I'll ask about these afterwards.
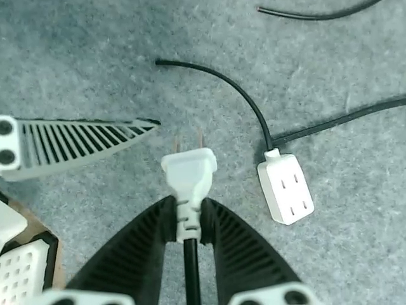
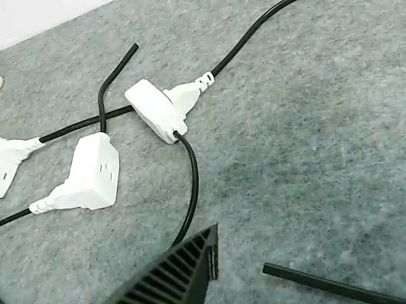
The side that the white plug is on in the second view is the left.
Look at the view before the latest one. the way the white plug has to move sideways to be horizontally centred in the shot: left.
